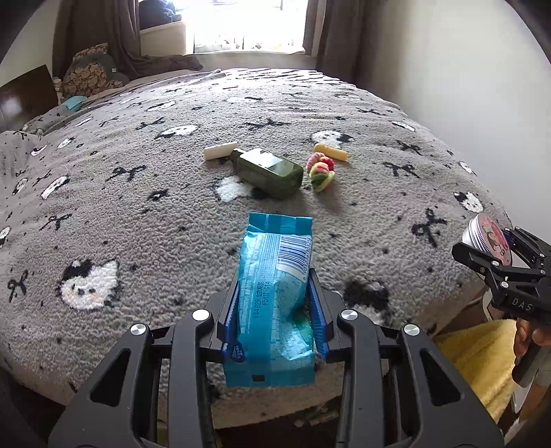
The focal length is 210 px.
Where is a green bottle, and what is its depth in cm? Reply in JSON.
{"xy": [269, 172], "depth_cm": 24.3}
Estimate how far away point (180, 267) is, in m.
0.18
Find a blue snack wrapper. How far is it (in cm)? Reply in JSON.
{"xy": [276, 293], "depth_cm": 9.3}
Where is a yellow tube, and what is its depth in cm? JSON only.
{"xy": [331, 152], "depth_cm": 33.2}
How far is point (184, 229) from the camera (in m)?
0.21
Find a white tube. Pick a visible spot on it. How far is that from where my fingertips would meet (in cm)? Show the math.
Where the fingertips would meet: at (275, 277), depth ≈ 13.1 cm
White tube: at (220, 151), depth ≈ 30.3 cm
Ahead = object depth - fingertip depth = 30.3 - 13.1 = 17.2 cm
Right of the fingertips ≈ -8.4 cm
Down from the fingertips ≈ -14.2 cm
Distance = √(ahead² + right² + down²) = √(17.2² + (-8.4)² + (-14.2)²) = 23.8 cm
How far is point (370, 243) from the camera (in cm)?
21.4
